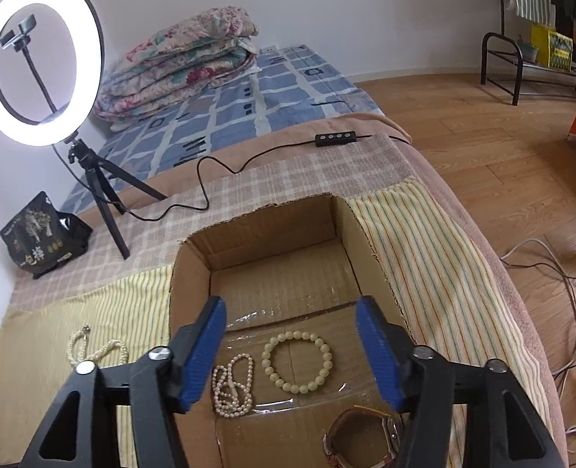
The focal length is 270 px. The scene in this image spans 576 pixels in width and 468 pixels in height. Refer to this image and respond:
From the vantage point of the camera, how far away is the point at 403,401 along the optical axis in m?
0.060

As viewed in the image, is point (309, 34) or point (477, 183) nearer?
point (477, 183)

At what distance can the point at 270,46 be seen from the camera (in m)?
1.214

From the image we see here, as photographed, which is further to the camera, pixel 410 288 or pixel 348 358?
pixel 410 288

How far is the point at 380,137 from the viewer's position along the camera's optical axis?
385 millimetres

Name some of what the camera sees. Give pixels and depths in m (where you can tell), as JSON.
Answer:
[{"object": "small pearl strand", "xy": [232, 386]}, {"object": "red-strap watch", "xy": [362, 447], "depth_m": 0.151}, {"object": "black bag", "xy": [42, 238]}, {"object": "white pearl necklace", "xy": [112, 345]}, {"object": "tripod", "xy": [95, 175], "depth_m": 0.333}, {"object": "open cardboard box", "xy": [192, 264], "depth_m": 0.265}]

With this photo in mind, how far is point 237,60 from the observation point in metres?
0.862

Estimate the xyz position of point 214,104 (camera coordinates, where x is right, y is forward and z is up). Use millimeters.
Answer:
(-237, 772, 415)

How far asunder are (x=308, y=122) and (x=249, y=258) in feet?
1.077

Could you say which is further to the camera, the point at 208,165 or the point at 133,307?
the point at 208,165

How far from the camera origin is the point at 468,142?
843 mm

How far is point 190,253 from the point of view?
26.6 centimetres

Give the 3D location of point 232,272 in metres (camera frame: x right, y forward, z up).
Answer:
(-0.062, 0.291, -0.043)

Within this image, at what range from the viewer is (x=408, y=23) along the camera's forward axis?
3.611 ft

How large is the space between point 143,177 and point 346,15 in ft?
4.462

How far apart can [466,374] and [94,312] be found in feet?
1.420

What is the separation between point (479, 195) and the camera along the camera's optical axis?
2.214 feet

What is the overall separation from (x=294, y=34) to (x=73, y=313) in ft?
5.020
